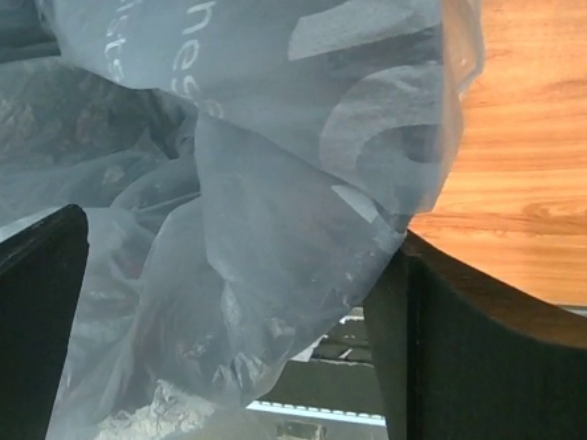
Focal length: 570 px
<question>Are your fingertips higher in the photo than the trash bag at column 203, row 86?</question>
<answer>No.</answer>
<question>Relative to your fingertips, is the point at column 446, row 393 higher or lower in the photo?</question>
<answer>The point at column 446, row 393 is lower in the photo.</answer>
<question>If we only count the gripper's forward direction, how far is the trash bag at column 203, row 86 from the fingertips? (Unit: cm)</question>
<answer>Something like 0.5 cm.</answer>
